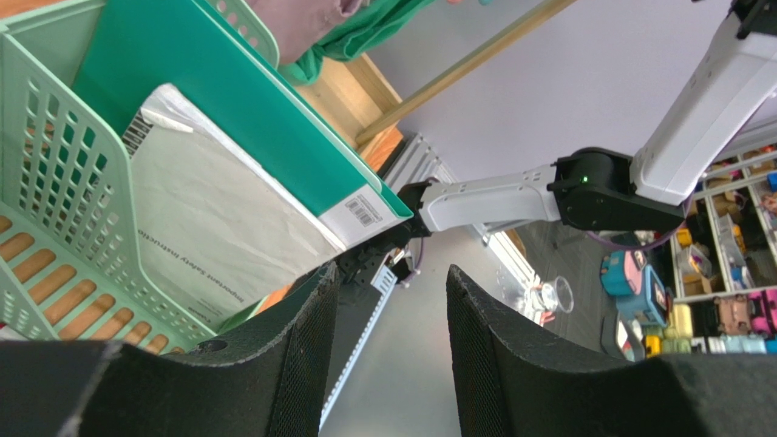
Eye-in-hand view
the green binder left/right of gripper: Left
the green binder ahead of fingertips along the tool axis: 0.177 meters
